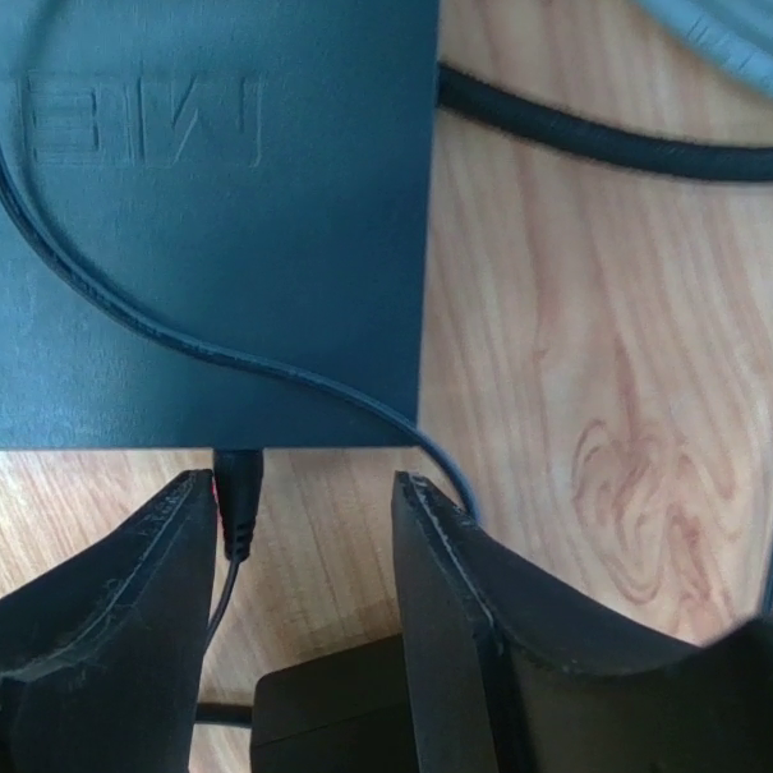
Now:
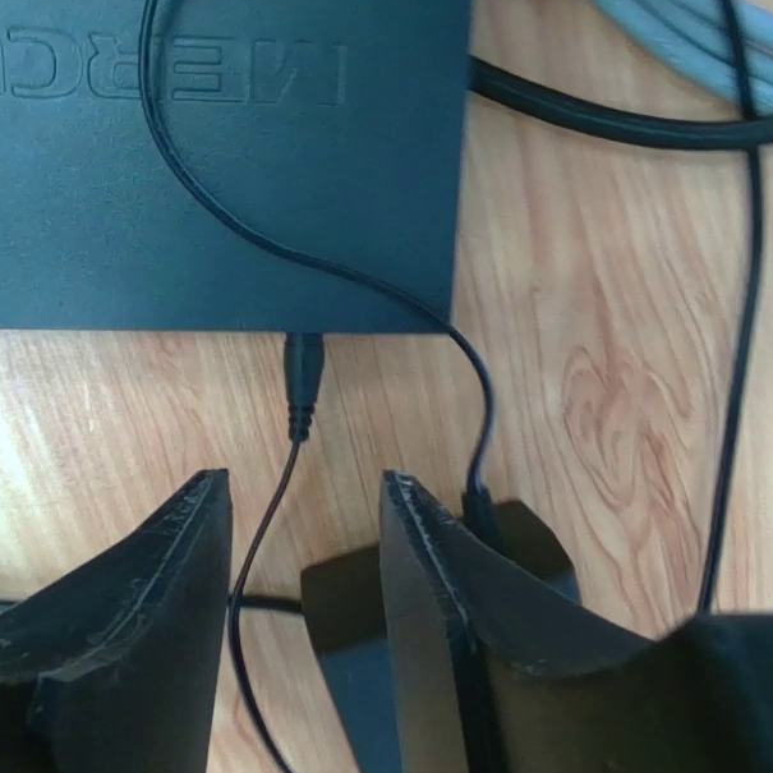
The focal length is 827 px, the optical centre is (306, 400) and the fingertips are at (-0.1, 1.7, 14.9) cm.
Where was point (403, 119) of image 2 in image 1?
[347, 177]
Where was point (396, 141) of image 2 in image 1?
[339, 206]
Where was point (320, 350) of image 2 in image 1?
[257, 460]
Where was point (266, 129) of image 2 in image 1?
[162, 197]
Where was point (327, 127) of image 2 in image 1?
[243, 191]
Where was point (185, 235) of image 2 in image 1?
[71, 334]
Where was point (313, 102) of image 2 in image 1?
[222, 160]
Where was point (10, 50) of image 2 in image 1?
out of view
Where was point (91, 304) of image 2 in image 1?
out of view
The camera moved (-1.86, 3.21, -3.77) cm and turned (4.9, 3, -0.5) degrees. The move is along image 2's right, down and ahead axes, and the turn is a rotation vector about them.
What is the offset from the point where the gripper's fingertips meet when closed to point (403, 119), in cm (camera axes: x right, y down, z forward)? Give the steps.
Same point in image 1: (347, 177)
Lens distortion: small
With the camera's turn undone = (347, 177) rotated by (-4.9, -3, 0.5) degrees = (305, 252)
Parallax in y = 252 - 119 = 133 px
Pixels from centre = 252 - 400 = -148 px
Depth = (focal length · move down - pixels from centre · move ahead) / parallax = (827 · 3.21 - (-148) · (-3.77)) / 133 = (2654.67 - 557.96) / 133 = 2096.71 / 133 = 15.8 cm
Right of the camera = (x - centre x) · depth / focal length = (403 - 306) · 15.8 / 827 = 1.9 cm
Down from the camera = (y - centre y) · depth / focal length = (119 - 400) · 15.8 / 827 = -5.4 cm
From the fingertips = (right, down, depth) - fingertips = (1.9, -5.4, 15.8) - (-0.1, 1.7, 14.9) = (2.0, -7.1, 0.9) cm
Between the fingers? no
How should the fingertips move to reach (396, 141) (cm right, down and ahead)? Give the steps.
Same point in image 1: (339, 206)
Lens distortion: small
With the camera's turn undone = (339, 206) rotated by (-4.9, -3, 0.5) degrees = (297, 280)
Parallax in y = 280 - 141 = 139 px
Pixels from centre = 280 - 400 = -120 px
Depth = (focal length · move down - pixels from centre · move ahead) / parallax = (827 · 3.21 - (-120) · (-3.77)) / 139 = (2654.67 - 452.4) / 139 = 2202.27 / 139 = 15.8 cm
Right of the camera = (x - centre x) · depth / focal length = (396 - 306) · 15.8 / 827 = 1.7 cm
Down from the camera = (y - centre y) · depth / focal length = (141 - 400) · 15.8 / 827 = -4.9 cm
From the fingertips = (right, down, depth) - fingertips = (1.7, -4.9, 15.8) - (-0.1, 1.7, 14.9) = (1.8, -6.6, 0.9) cm
Between the fingers? no
